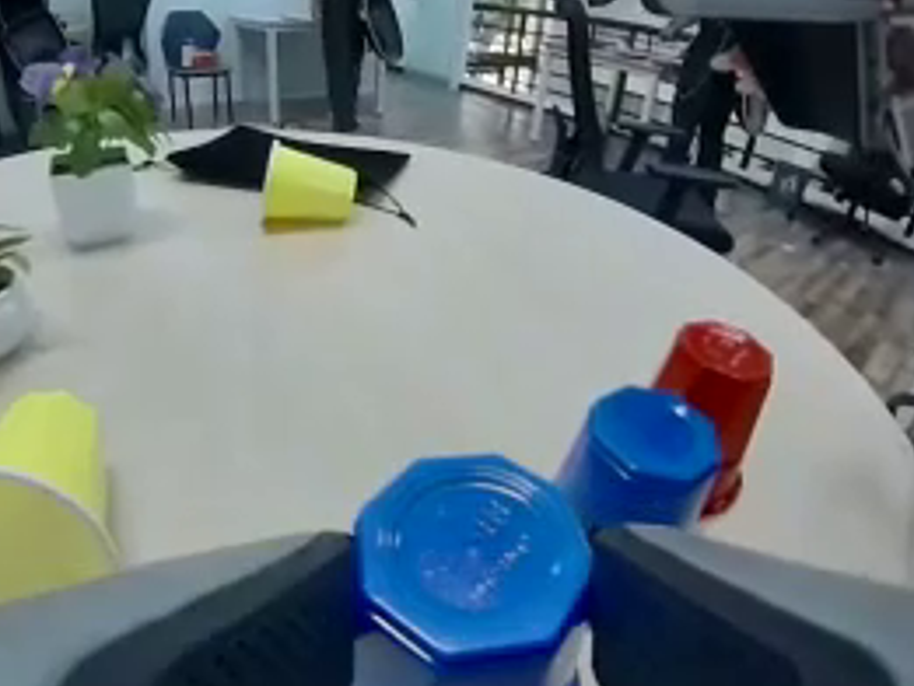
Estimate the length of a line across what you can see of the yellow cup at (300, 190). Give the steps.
True span ≈ 7.6 cm
Opposite edges: (268, 182), (353, 203)
Span in pixels = √((353 - 268)² + (203 - 182)²) = 88 px
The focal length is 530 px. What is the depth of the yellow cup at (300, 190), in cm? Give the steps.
Distance = focal length × true span / span in pixels = 530 × 7.6 / 88 = 45.8 cm
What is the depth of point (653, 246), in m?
0.519
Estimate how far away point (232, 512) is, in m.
0.206
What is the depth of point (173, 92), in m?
3.571
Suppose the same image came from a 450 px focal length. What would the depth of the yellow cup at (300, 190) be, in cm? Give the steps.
Distance = focal length × true span / span in pixels = 450 × 7.6 / 88 = 38.9 cm
